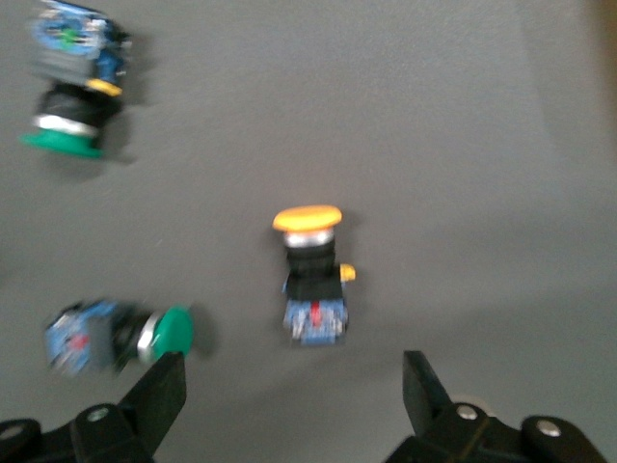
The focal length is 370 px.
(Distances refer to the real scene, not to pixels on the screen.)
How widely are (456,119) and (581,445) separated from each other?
0.594 ft

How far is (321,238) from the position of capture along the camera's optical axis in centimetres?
21.1

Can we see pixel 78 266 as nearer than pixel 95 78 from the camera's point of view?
No

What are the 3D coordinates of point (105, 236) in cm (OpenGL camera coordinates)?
(-13.5, -0.3, -24.3)

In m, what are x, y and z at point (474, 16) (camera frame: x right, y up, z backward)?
(0.095, 0.125, -0.214)

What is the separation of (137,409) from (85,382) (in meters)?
0.188

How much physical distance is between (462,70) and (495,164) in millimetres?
59

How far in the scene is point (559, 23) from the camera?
0.212 m

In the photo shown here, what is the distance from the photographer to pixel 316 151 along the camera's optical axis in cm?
23.0

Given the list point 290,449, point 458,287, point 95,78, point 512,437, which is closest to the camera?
point 512,437

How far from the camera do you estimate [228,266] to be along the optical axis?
0.244 metres

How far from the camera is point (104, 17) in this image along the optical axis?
0.649ft

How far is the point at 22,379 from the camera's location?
263 millimetres

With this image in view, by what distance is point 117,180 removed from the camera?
0.237 meters

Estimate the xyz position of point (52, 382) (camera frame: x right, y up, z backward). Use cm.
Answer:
(-18.4, -10.6, -26.2)

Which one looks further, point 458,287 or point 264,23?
point 458,287

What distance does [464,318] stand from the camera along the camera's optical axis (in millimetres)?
244

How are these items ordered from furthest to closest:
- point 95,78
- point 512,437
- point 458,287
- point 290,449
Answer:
point 290,449, point 458,287, point 95,78, point 512,437

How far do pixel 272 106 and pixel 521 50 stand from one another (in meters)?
0.149

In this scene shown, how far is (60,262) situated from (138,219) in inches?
2.49

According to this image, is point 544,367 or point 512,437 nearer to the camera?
point 512,437

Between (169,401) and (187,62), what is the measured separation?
0.618 feet

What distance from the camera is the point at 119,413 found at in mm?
107
